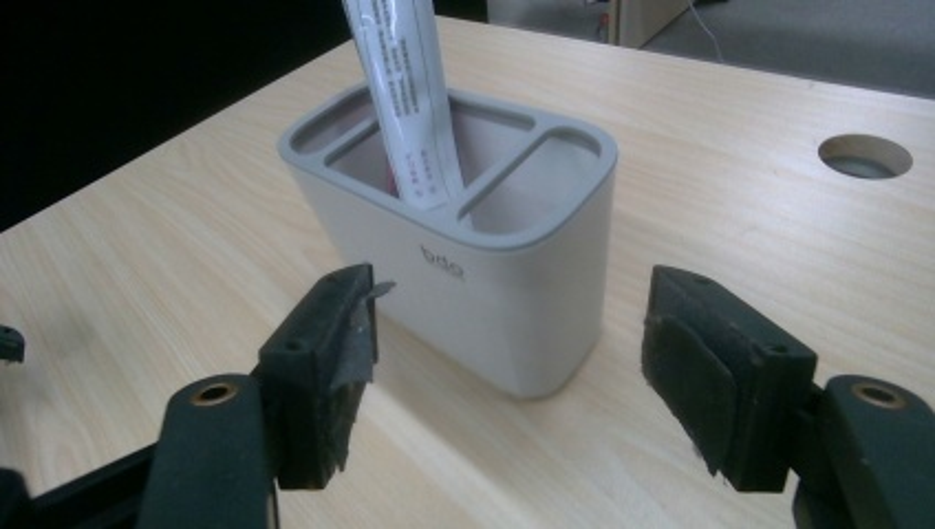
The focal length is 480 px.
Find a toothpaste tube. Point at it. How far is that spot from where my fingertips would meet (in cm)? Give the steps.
Where the fingertips would meet: pixel (504, 292), depth: about 11.2 cm
Toothpaste tube: pixel (393, 29), depth: about 18.3 cm
Ahead = object depth - fingertip depth = 18.3 - 11.2 = 7.1 cm
Right of the fingertips: about -3.7 cm
Down from the fingertips: about -9.7 cm
Straight-line distance = sqrt(ahead^2 + right^2 + down^2) = sqrt(7.1^2 + (-3.7)^2 + (-9.7)^2) = 12.6 cm
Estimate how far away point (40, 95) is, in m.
0.47
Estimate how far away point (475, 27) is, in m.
0.56
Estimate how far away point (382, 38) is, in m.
0.18
